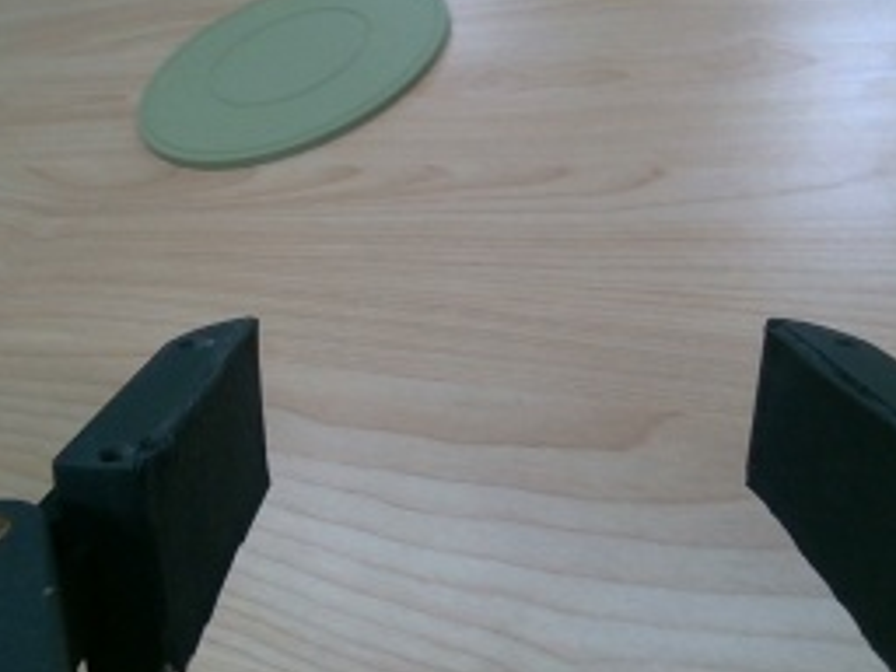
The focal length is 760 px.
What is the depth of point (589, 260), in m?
0.238
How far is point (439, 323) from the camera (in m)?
0.238
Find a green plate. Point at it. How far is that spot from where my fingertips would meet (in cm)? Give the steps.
Where the fingertips would meet: pixel (506, 365), depth ≈ 11.2 cm
Green plate: pixel (316, 54), depth ≈ 36.5 cm
Forward = object depth − fingertip depth = 36.5 − 11.2 = 25.3 cm
Right of the fingertips ≈ -7.1 cm
Down from the fingertips ≈ -13.5 cm
Distance = √(forward² + right² + down²) = √(25.3² + (-7.1)² + (-13.5)²) = 29.5 cm
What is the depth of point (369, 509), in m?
0.202
